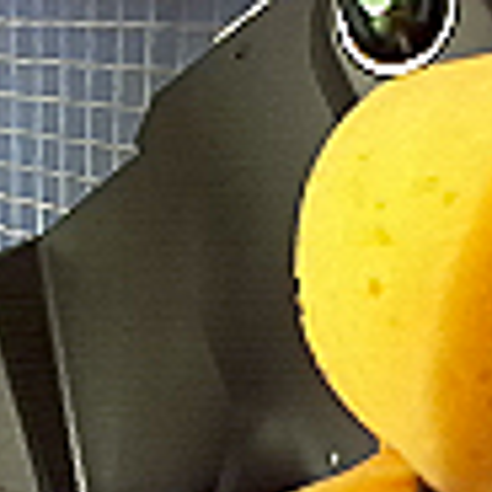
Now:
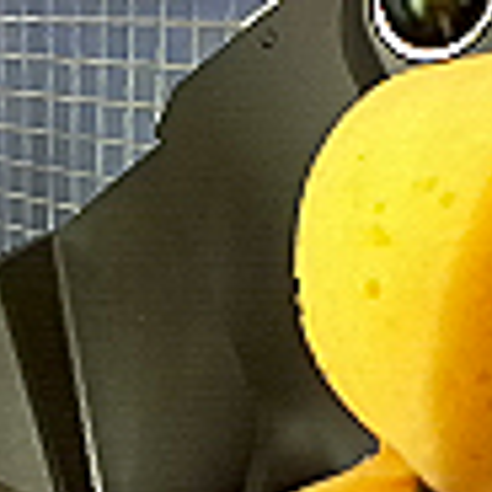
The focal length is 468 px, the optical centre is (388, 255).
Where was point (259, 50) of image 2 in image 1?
[230, 62]
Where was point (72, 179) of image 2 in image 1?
[59, 181]
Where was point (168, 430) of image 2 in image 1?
[150, 431]
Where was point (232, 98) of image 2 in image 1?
[207, 109]
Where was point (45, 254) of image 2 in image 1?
[30, 256]
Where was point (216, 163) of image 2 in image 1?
[193, 171]
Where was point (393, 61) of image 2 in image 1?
[360, 77]
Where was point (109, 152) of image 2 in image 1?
[96, 154]
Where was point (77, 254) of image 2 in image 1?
[61, 258]
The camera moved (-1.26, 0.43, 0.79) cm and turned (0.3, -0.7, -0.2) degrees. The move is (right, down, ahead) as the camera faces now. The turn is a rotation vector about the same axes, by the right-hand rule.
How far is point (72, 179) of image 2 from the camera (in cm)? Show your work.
Same point in image 1: (59, 181)
Lens distortion: small
Corrected for the turn = (59, 181) rotated by (-0.3, 0.7, 0.2) degrees = (68, 183)
Parallax in x = 68 - 72 = -4 px, too small to triangulate
Estimated depth ~ 68.4 cm
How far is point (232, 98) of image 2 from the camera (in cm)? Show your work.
Same point in image 1: (207, 109)
Lens distortion: small
Corrected for the turn = (207, 109) rotated by (-0.3, 0.7, 0.2) degrees = (214, 112)
Parallax in x = 214 - 232 = -18 px
Pixels from centre = 214 - 388 = -174 px
Depth = (focal length * move right - pixels from centre * move ahead) / parallax = (468 * (-1.26) - (-174) * 0.79) / (-18) = (-589.68 - (-137.46)) / (-18) = -452.22 / (-18) = 25.1 cm
